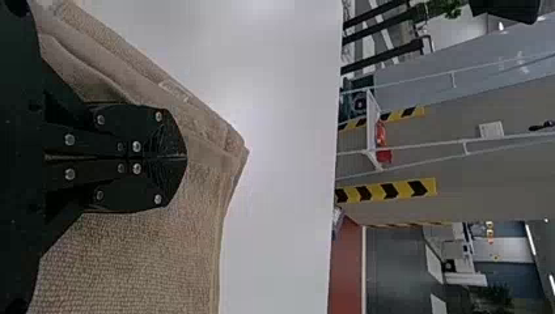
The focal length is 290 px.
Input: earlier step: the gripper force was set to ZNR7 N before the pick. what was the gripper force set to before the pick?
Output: the gripper force was set to ZNR7 N.
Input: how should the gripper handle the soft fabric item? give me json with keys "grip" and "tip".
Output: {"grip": "pinch a fold firmly", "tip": "move slowly so it doesn't slip or bunch up"}
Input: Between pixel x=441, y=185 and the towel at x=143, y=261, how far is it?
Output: 2.04 m
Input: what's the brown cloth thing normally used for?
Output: drying or wiping things
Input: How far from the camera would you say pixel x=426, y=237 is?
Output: 5.96 m
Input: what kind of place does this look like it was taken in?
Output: an indoor workshop or lab
